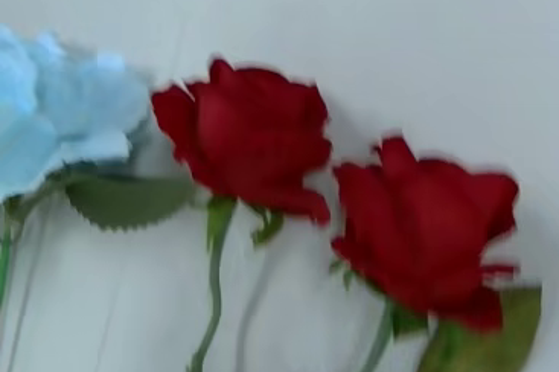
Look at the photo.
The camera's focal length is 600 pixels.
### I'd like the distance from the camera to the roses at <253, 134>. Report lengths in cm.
25.2 centimeters

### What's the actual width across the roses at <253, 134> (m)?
0.080 meters

